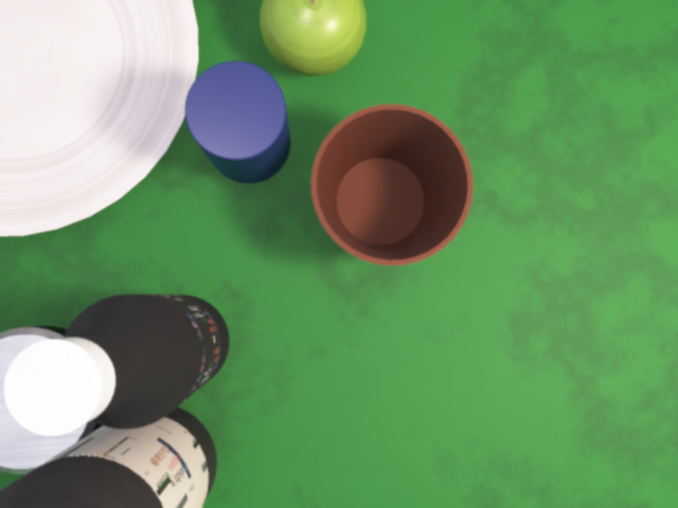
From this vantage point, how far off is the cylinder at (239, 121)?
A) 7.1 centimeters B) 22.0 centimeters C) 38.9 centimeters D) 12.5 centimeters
C
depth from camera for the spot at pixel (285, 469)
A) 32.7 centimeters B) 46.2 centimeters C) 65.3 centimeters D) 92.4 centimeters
B
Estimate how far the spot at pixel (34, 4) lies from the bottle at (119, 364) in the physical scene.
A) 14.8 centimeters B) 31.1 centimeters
B
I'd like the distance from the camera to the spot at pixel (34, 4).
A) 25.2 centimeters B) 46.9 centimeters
B
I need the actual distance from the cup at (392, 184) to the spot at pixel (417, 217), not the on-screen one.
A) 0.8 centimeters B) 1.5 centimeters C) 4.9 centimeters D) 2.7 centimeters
D
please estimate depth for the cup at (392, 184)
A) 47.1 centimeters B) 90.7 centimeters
A
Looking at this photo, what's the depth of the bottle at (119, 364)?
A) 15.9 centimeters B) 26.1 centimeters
B
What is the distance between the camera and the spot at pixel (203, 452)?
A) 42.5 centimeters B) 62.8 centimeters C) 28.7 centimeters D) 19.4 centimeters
A
